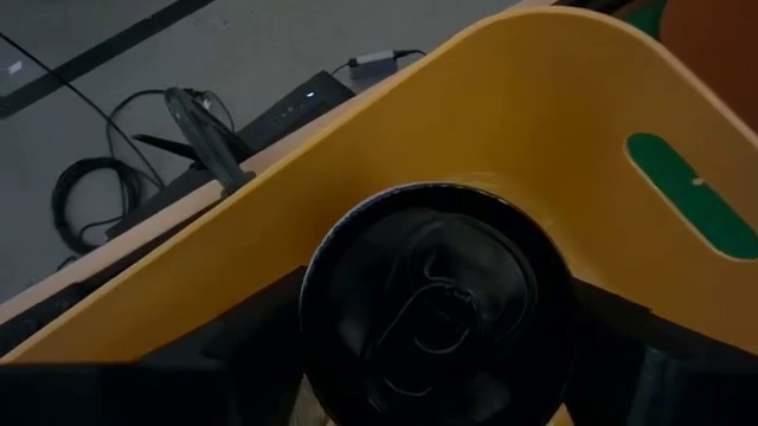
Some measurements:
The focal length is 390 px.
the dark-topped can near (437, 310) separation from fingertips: 1.1 inches.
